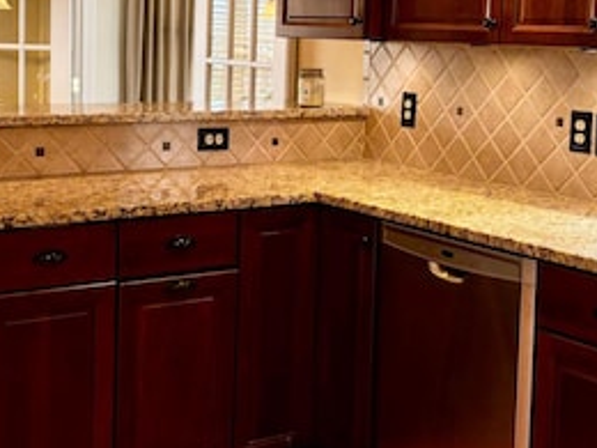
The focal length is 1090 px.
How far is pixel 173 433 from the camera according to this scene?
3.16m

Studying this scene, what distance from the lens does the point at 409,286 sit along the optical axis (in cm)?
301

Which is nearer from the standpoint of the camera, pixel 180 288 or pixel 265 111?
pixel 180 288

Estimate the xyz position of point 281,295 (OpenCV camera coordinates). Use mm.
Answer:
(-51, 210, 3294)

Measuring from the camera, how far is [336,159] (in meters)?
4.06

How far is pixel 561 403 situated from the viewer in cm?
262

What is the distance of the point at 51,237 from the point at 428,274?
100 cm

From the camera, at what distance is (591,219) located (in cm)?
298

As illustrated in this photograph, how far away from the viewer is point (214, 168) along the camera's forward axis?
12.1 ft

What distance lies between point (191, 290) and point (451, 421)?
801mm

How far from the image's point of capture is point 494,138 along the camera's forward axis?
3.58 meters

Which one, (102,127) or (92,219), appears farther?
(102,127)

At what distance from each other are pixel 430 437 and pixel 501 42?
1138mm

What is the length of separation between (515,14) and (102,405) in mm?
1588

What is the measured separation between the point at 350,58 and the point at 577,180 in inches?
49.4

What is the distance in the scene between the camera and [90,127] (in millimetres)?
3424

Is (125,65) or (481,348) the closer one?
(481,348)

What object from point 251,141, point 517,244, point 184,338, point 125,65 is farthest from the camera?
point 125,65

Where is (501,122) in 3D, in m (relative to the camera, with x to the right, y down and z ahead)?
(0.67, -0.33, 3.55)

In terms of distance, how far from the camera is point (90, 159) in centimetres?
345

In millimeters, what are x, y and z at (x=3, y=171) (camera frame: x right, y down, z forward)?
(-891, -161, 3284)

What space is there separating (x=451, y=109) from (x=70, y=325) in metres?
1.55

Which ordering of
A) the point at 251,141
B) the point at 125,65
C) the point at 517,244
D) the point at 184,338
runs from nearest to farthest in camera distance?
the point at 517,244, the point at 184,338, the point at 251,141, the point at 125,65
